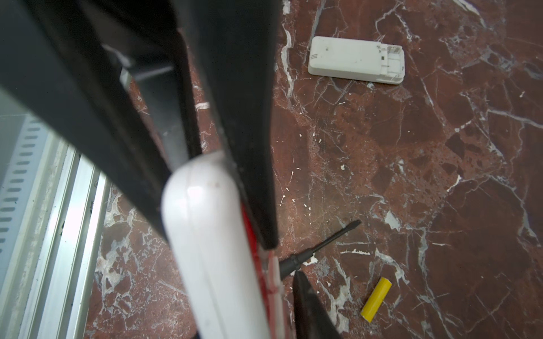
<question>Would you say the surface at (x=371, y=255) sits under 9.4cm away from the camera?
(A) No (B) Yes</question>
<answer>(A)</answer>
<question>What's the camera depth reading for the surface at (x=377, y=311)?
(A) 5.0cm (B) 10.0cm (C) 19.7cm (D) 2.6cm</question>
<answer>(C)</answer>
<question>does the surface at (x=344, y=242) exceed 30cm in distance from the camera
(A) No (B) Yes</question>
<answer>(A)</answer>
<question>Looking at this photo, what's the depth of the surface at (x=480, y=257)?
(A) 20.9cm (B) 11.7cm</question>
<answer>(A)</answer>
<question>What depth does the camera see the surface at (x=281, y=93) at?
(A) 13.8cm (B) 27.0cm</question>
<answer>(B)</answer>
<question>Would you say the surface at (x=435, y=247) sits under 40cm away from the camera?
(A) Yes (B) No</question>
<answer>(A)</answer>
